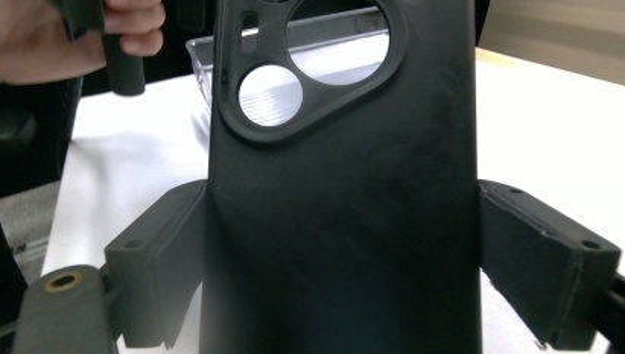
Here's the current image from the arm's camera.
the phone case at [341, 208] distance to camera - 0.08 metres
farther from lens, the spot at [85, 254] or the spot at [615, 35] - The spot at [615, 35]
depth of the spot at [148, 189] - 0.27 metres
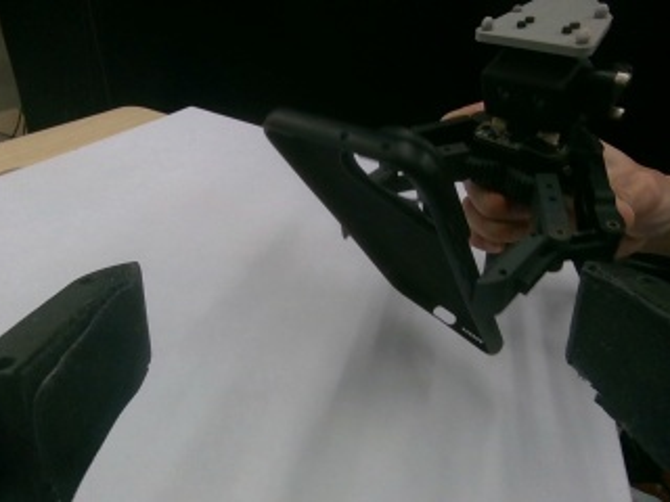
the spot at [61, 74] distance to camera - 1.23 metres
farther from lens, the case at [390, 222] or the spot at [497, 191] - The spot at [497, 191]
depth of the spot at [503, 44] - 0.22 metres
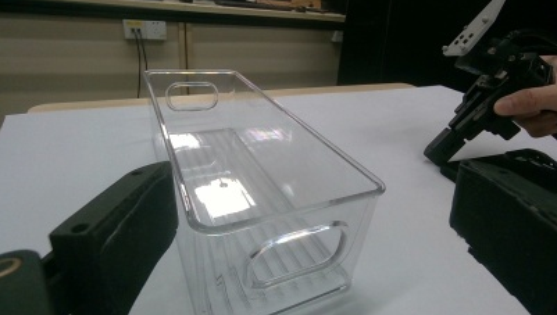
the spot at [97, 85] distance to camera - 1.34 metres
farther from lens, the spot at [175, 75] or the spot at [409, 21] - The spot at [409, 21]
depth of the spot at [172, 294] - 0.19 metres
